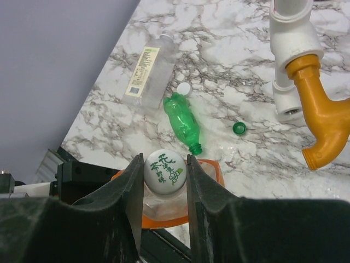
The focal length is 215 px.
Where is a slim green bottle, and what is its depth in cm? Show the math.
Pixel: (183, 122)
Endpoints: (171, 95), (198, 155)
Apparent size = sqrt((198 - 171)^2 + (155 - 95)^2) = 66 px
Actual size ≈ 15.6 cm
Depth = focal length * actual size / apparent size = 215 * 15.6 / 66 = 50.8 cm
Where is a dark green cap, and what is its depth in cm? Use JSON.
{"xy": [239, 129], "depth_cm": 48.9}
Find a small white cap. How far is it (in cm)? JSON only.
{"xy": [184, 89], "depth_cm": 56.8}
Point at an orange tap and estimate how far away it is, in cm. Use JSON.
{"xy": [322, 121], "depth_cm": 17.4}
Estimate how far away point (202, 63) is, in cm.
57.9
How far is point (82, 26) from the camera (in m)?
0.653
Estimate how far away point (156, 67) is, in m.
0.545
